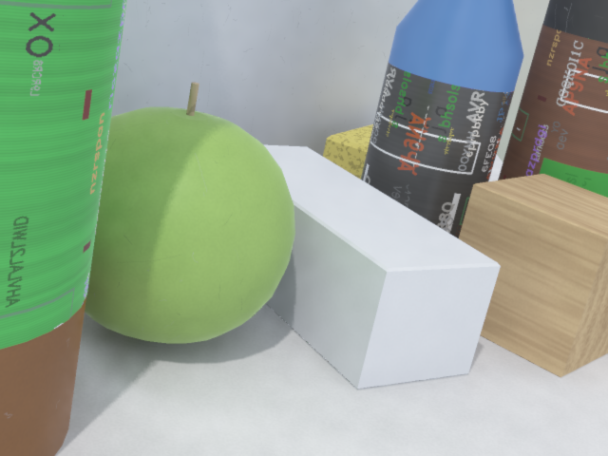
the spot at pixel (384, 33) to the spot at pixel (492, 136) depth separation ... 5 inches
the spot at pixel (288, 408) to the spot at pixel (54, 31) depth separation ... 4 inches
the spot at pixel (482, 98) to the spot at pixel (503, 410) depth separation ... 3 inches
estimated depth of the block at (376, 279) ... 11 inches
viewer distance to the spot at pixel (545, 427) ... 12 inches
